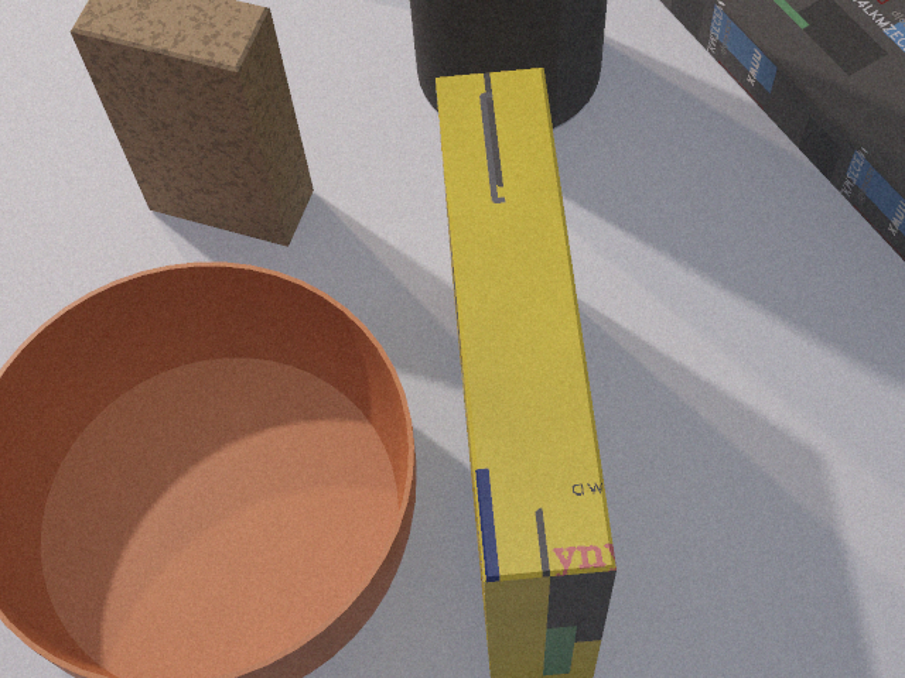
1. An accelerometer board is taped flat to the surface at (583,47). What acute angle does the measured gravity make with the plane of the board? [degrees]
0 deg
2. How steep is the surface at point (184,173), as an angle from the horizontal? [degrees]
90 deg
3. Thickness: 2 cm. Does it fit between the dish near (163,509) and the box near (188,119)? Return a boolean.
true
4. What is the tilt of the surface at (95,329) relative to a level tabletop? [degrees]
87 deg
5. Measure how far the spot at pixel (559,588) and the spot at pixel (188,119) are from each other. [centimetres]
15 cm
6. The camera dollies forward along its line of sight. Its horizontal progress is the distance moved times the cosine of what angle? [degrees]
62 deg
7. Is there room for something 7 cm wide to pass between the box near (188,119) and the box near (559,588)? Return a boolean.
false
